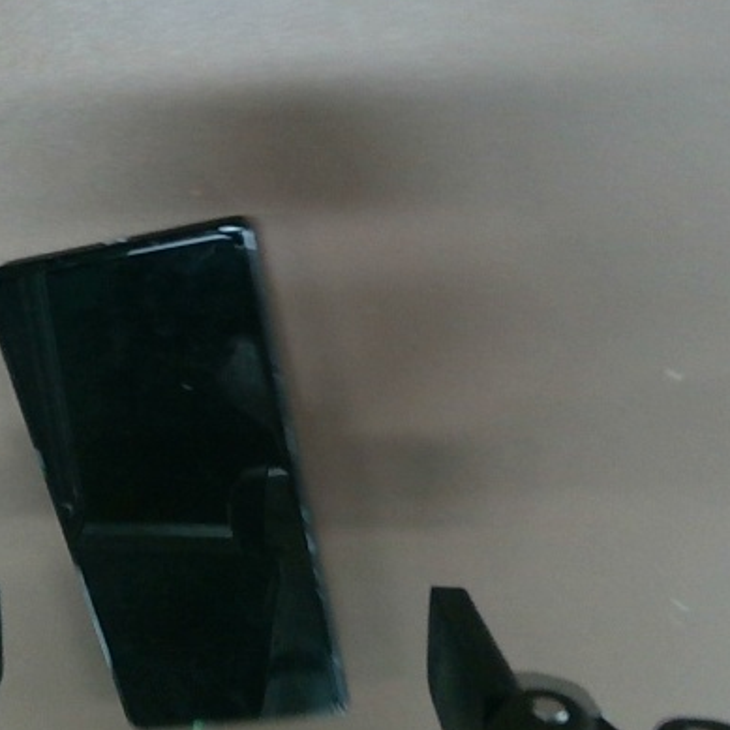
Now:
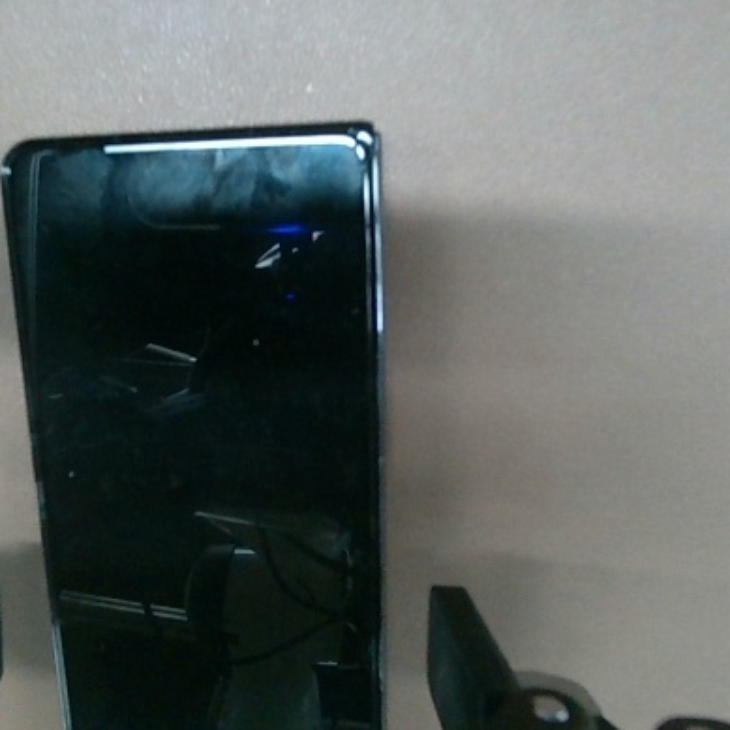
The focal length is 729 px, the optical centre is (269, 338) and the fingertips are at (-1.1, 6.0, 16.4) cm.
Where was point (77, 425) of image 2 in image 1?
[72, 459]
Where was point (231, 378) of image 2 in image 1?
[173, 412]
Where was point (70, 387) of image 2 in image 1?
[63, 434]
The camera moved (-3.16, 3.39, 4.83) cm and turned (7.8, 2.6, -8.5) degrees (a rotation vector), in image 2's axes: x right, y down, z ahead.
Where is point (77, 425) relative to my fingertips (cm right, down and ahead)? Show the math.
Match in image 1: (72, 459)
Lens distortion: small
Without the rotation = (72, 459) rotated by (-7.8, -2.6, 8.5) degrees = (5, 531)
Disparity in y = 531 - 425 = 106 px
Pixels from centre = 531 - 338 = 193 px
Depth = (focal length * move down - pixels from centre * move ahead) / disparity = (729 * 3.39 - 193 * 4.83) / 106 = (2471.31 - 932.19) / 106 = 1539.12 / 106 = 14.5 cm
Right of the camera = (x - centre x) * depth / focal length = (77 - 269) * 14.5 / 729 = -3.8 cm
Down from the camera = (y - centre y) * depth / focal length = (425 - 338) * 14.5 / 729 = 1.7 cm
Offset = (right, down, depth) - fingertips = (-3.8, 1.7, 14.5) - (-1.1, 6.0, 16.4) = (-2.7, -4.3, -1.9) cm
Would the fingertips close on that exact spot? no
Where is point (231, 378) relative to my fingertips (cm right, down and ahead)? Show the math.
Match in image 1: (173, 412)
Lens distortion: small
Without the rotation = (173, 412) rotated by (-7.8, -2.6, 8.5) degrees = (119, 497)
Disparity in y = 497 - 378 = 119 px
Pixels from centre = 497 - 338 = 159 px
Depth = (focal length * move down - pixels from centre * move ahead) / disparity = (729 * 3.39 - 159 * 4.83) / 119 = (2471.31 - 767.97) / 119 = 1703.34 / 119 = 14.3 cm
Right of the camera = (x - centre x) * depth / focal length = (231 - 269) * 14.3 / 729 = -0.7 cm
Down from the camera = (y - centre y) * depth / focal length = (378 - 338) * 14.3 / 729 = 0.8 cm
Offset = (right, down, depth) - fingertips = (-0.7, 0.8, 14.3) - (-1.1, 6.0, 16.4) = (0.4, -5.2, -2.1) cm
Would the fingertips close on that exact spot? no
